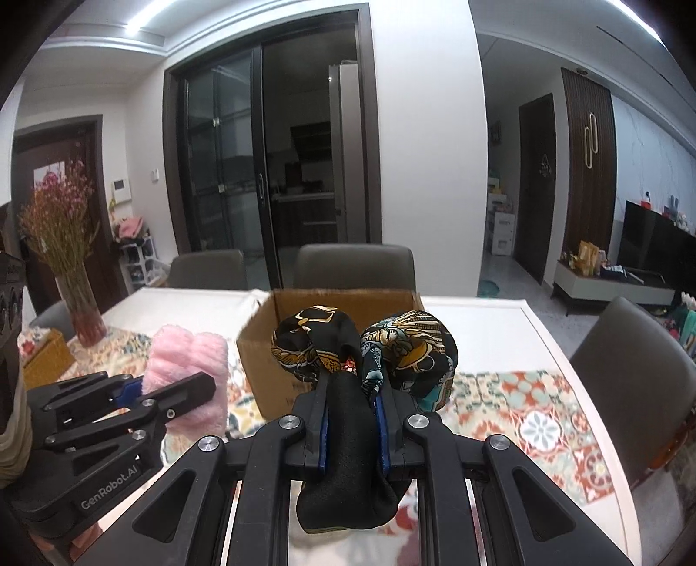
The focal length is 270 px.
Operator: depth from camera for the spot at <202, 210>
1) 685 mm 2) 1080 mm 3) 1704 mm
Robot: 3
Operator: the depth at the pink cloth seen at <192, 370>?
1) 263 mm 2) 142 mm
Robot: 2
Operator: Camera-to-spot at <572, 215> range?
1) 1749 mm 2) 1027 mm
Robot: 1
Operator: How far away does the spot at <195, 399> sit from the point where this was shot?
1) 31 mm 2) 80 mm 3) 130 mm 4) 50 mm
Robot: 3
